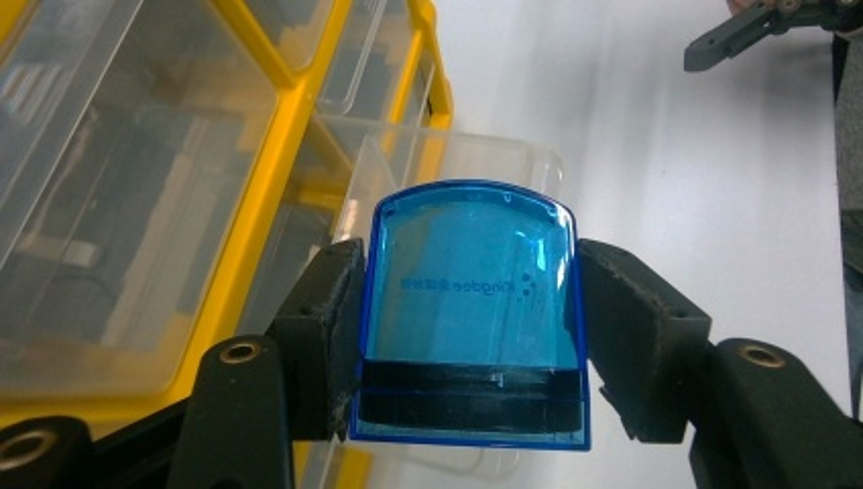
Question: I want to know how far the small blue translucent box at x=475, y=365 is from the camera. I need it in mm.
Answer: The small blue translucent box at x=475, y=365 is at a depth of 81 mm.

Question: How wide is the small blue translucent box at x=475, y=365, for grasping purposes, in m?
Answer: To grasp the small blue translucent box at x=475, y=365, the gripper must open about 0.042 m.

